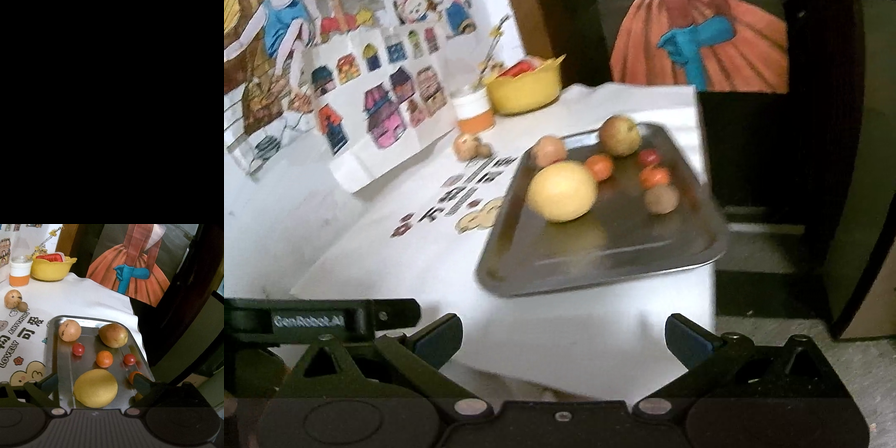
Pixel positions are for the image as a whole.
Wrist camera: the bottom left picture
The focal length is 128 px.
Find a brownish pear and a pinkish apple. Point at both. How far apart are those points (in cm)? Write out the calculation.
Brownish pear: at (113, 335), depth ≈ 26.0 cm
Pinkish apple: at (69, 330), depth ≈ 24.8 cm
Difference in the image plane ≈ 8.8 cm
Depth difference = 26.0 - 24.8 = 1.2 cm
Total distance = sqrt(difference in the image plane^2 + depth difference^2) = sqrt(8.8^2 + 1.2^2) = 8.9 cm
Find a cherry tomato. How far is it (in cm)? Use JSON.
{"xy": [78, 349], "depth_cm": 23.9}
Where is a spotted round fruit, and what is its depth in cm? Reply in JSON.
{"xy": [12, 299], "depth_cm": 26.0}
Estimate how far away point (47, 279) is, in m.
0.439
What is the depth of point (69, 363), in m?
0.230
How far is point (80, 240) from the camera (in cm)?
57.1
